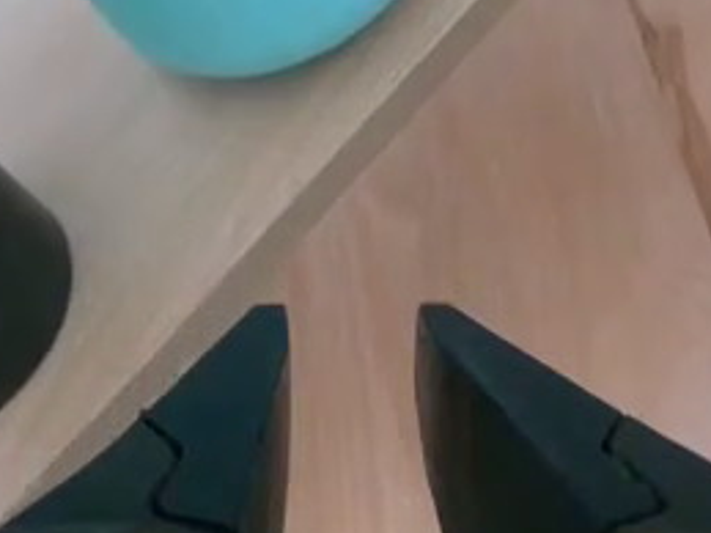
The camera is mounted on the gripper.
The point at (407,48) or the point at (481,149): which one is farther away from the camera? the point at (481,149)
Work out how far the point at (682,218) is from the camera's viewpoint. 30.7 cm
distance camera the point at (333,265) 34.2 cm
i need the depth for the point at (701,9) 34.1 cm
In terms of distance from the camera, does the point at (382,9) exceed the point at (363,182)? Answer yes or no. no
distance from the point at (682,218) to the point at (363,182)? 11.7 cm
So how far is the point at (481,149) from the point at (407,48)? 16.2 cm
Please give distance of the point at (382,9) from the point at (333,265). 16.0 cm
